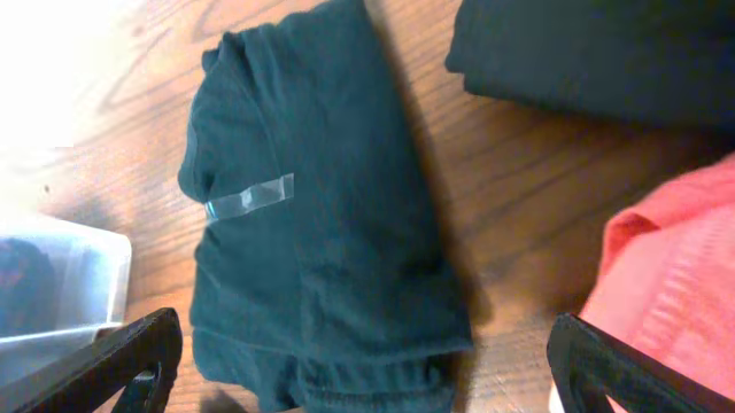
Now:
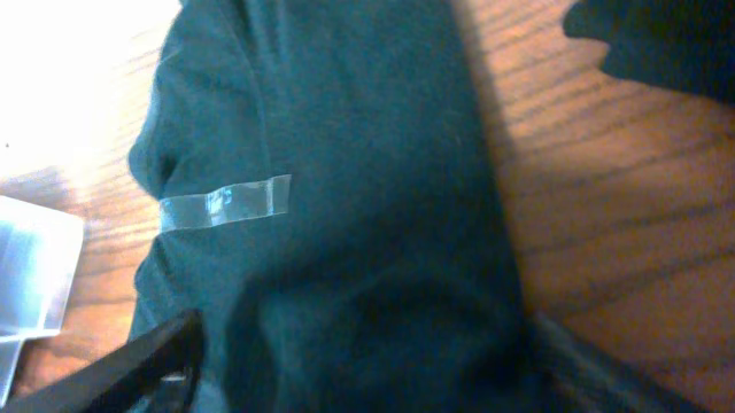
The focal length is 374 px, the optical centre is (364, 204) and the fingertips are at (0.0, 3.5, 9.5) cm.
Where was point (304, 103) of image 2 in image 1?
[297, 128]
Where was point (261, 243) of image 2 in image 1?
[280, 218]
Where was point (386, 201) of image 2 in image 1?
[352, 183]
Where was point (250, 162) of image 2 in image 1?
[266, 169]
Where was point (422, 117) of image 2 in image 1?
[371, 129]
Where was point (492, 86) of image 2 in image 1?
[417, 104]
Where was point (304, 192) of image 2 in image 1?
[303, 182]
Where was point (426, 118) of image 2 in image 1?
[374, 129]
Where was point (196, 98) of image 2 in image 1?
[223, 132]
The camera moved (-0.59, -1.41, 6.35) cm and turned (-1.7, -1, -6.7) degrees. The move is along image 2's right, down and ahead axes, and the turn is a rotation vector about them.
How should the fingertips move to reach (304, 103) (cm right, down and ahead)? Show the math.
Match in image 1: (297, 128)
Lens distortion: small
Without the rotation = (297, 128) rotated by (1.7, 1, 6.7) degrees = (313, 110)
Parallax in x = 313 - 304 = 9 px, too small to triangulate
Depth by eye ≈ 11.0 cm
Right of the camera = (x - centre x) · depth / focal length = (304 - 364) · 11.0 / 374 = -1.8 cm
Down from the camera = (y - centre y) · depth / focal length = (103 - 204) · 11.0 / 374 = -3.0 cm
Offset = (right, down, depth) - fingertips = (-1.8, -3.0, 11.0) - (0.0, 3.5, 9.5) = (-1.8, -6.5, 1.5) cm
Between the fingers? no
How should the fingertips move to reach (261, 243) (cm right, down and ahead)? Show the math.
Match in image 1: (280, 218)
Lens distortion: small
Without the rotation = (280, 218) rotated by (1.7, 1, 6.7) degrees = (286, 197)
Parallax in y = 197 - 243 = -46 px
Pixels from centre = 197 - 204 = -7 px
Depth = (focal length · move down - pixels from centre · move ahead) / parallax = (374 · (-1.41) - (-7) · 6.35) / (-46) = (-527.34 - (-44.45)) / (-46) = -482.89 / (-46) = 10.5 cm
Right of the camera = (x - centre x) · depth / focal length = (261 - 364) · 10.5 / 374 = -2.9 cm
Down from the camera = (y - centre y) · depth / focal length = (243 - 204) · 10.5 / 374 = 1.1 cm
Offset = (right, down, depth) - fingertips = (-2.9, 1.1, 10.5) - (0.0, 3.5, 9.5) = (-2.9, -2.4, 1.0) cm
Between the fingers? no
